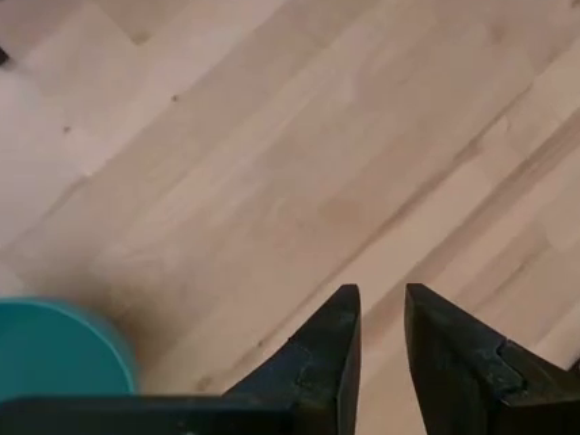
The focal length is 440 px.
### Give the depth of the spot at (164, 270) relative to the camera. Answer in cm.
~37 cm

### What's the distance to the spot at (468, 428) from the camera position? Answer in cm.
~6 cm

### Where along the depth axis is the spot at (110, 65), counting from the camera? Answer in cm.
~35 cm

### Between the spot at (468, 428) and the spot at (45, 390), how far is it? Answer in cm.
~38 cm

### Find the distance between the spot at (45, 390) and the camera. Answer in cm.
~36 cm

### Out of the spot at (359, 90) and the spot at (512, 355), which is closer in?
The spot at (512, 355)

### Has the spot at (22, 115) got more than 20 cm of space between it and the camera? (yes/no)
Yes

